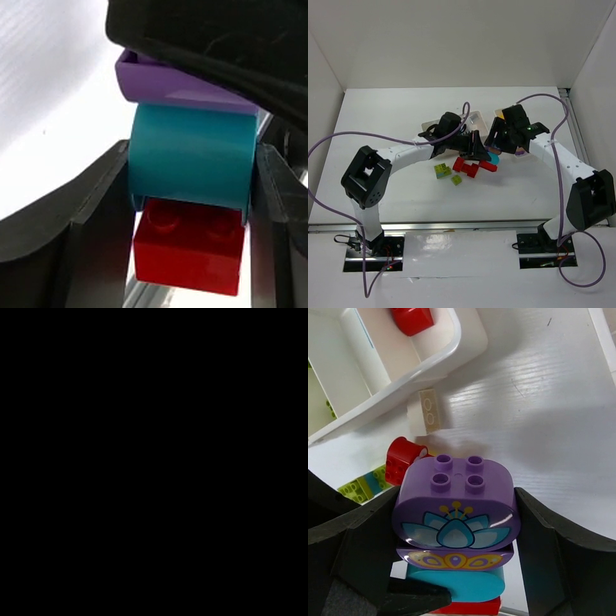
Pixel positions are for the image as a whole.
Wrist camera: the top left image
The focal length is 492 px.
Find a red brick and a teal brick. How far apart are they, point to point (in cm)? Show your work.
Red brick: pixel (190, 248), depth ≈ 13.8 cm
Teal brick: pixel (192, 156), depth ≈ 12.2 cm
Gap in the image plane ≈ 2.8 cm
Depth gap = 13.8 − 12.2 = 1.6 cm
Total distance = √(gap in the image plane² + depth gap²) = √(2.8² + 1.6²) = 3.2 cm
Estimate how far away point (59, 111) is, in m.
0.272
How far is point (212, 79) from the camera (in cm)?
9.3
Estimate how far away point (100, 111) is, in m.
0.297
